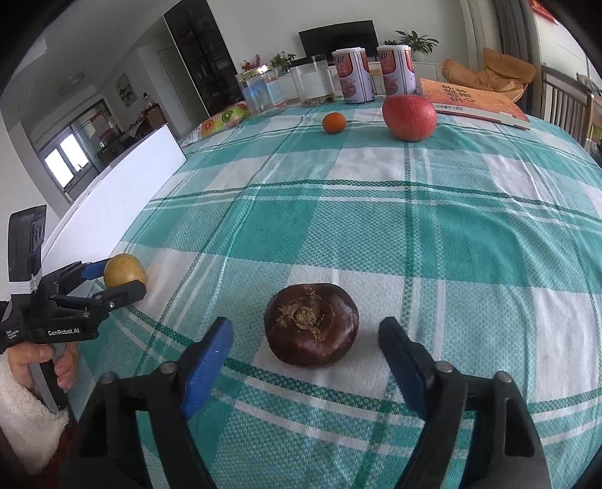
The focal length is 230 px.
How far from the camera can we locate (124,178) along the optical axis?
291mm

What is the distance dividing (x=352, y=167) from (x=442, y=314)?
166 millimetres

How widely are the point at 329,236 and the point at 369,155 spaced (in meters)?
0.13

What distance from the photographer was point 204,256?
197 millimetres

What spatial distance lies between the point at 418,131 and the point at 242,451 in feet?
1.06

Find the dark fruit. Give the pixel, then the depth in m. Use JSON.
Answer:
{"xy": [312, 324], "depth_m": 0.106}

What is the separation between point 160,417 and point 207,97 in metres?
3.87

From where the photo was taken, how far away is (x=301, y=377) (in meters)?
0.11

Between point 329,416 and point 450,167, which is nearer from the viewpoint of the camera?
point 329,416

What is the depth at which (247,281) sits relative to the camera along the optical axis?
166 millimetres

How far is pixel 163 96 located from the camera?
2865 millimetres

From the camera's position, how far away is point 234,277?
172mm

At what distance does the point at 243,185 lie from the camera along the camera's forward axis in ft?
0.86

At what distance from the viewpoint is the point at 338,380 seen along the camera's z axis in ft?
0.35

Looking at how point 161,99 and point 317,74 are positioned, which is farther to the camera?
point 161,99

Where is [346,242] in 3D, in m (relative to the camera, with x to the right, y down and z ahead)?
(0.030, -0.012, 0.165)

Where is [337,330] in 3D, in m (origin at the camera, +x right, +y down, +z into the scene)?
(0.015, 0.032, 0.101)

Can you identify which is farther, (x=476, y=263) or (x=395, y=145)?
(x=395, y=145)
